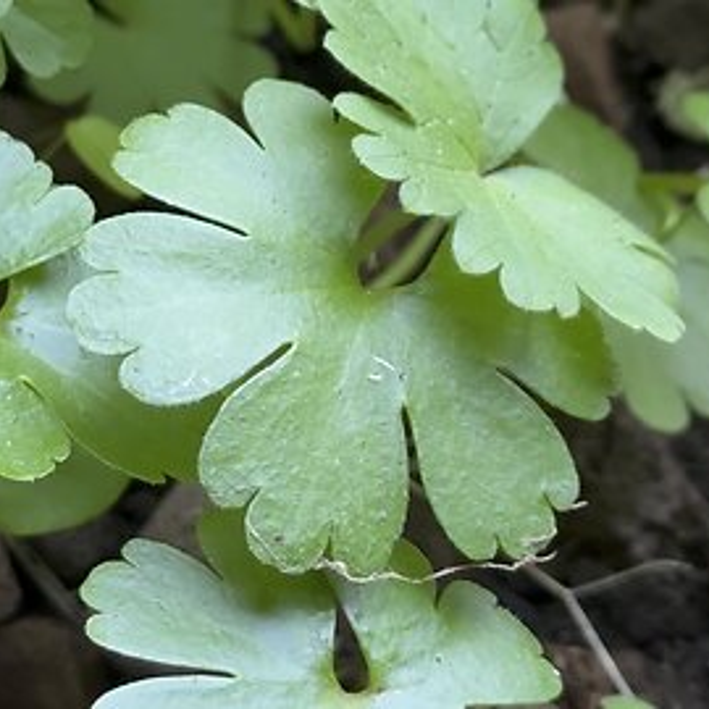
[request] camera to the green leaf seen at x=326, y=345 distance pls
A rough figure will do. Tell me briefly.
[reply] 250 mm or so.
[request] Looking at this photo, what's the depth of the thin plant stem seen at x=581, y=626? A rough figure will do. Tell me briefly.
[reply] About 287 mm from the camera.
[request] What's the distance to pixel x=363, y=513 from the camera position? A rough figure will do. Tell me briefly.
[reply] That's 246 mm.
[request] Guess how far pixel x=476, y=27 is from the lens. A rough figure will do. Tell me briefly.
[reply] 269 mm from the camera.
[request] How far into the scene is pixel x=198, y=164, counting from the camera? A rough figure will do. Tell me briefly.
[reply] Approximately 253 mm.
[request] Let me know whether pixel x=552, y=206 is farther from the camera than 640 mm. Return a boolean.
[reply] False
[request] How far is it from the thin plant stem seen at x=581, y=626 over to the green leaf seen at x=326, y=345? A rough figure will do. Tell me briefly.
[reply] ~52 mm
